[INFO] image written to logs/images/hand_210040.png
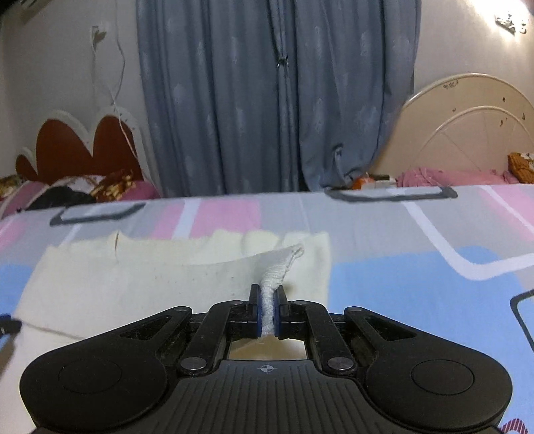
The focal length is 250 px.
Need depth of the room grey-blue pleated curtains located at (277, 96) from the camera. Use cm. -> 106.3 cm
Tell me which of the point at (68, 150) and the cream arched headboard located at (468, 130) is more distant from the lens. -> the point at (68, 150)
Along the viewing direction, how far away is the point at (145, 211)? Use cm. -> 37.9 cm
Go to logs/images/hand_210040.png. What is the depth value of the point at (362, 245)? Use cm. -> 26.4 cm
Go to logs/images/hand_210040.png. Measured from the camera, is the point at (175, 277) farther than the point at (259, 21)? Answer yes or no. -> no
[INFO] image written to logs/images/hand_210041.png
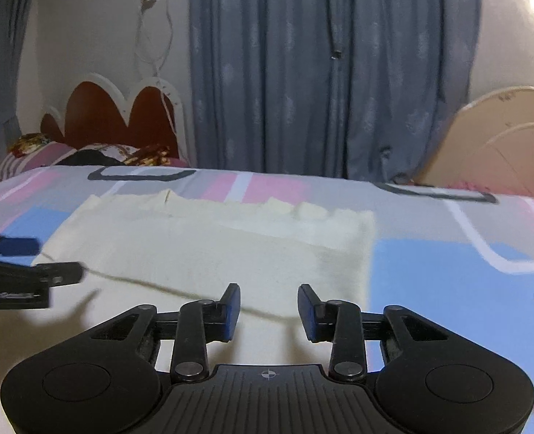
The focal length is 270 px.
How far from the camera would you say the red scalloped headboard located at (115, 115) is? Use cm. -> 134.0 cm
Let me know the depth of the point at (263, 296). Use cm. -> 21.5 cm
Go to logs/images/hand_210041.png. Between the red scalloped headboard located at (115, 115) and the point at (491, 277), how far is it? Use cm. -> 173.3 cm
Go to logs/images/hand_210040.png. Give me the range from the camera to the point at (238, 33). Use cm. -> 89.4 cm
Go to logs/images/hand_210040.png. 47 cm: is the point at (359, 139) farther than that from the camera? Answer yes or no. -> yes
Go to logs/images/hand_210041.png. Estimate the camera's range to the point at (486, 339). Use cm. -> 15.2 cm
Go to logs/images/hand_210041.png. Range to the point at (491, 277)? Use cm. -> 21.0 cm
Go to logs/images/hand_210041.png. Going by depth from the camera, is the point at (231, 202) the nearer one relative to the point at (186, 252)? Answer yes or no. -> no
